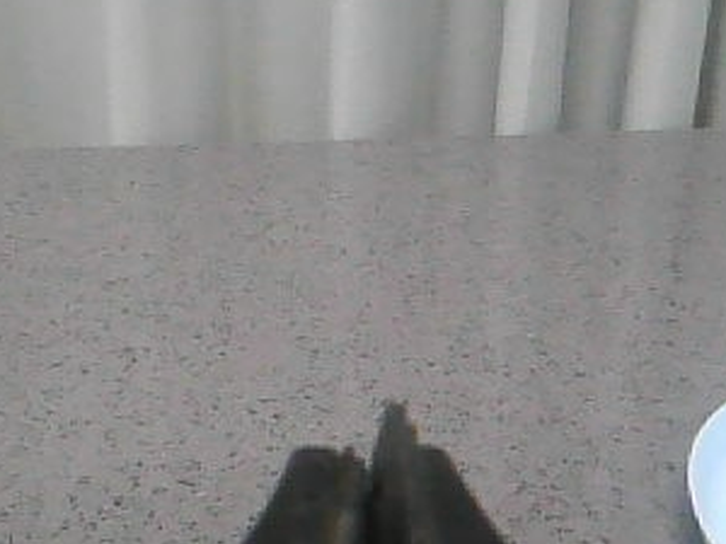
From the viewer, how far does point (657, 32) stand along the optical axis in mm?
754

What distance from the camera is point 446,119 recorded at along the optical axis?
0.771 m

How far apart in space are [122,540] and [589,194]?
14.51 inches

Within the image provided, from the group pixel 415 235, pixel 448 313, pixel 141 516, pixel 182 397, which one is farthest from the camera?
pixel 415 235

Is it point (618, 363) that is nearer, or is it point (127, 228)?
point (618, 363)

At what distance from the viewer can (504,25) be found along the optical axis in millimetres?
738

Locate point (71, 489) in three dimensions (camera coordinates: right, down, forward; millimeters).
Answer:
(-99, 74, 406)

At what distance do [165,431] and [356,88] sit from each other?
13.69 inches

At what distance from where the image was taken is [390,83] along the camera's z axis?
740 millimetres

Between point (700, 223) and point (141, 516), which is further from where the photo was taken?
point (700, 223)

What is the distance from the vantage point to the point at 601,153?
723 mm

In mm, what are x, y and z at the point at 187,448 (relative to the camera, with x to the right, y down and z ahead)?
(-63, 64, 430)

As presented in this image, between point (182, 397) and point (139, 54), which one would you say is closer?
point (182, 397)

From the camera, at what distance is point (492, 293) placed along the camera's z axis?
1.794 feet

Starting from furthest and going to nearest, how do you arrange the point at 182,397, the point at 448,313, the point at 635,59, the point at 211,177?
the point at 635,59 → the point at 211,177 → the point at 448,313 → the point at 182,397

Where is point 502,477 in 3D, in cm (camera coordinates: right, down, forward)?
(4.9, 7.2, 41.6)

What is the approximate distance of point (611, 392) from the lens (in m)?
0.470

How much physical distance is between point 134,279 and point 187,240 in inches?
1.92

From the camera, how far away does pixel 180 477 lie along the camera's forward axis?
41.3 centimetres

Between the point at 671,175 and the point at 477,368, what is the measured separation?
0.865 feet

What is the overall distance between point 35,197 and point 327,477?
56.6cm

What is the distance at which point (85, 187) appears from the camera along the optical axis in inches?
25.80

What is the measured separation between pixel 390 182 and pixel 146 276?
0.175 m
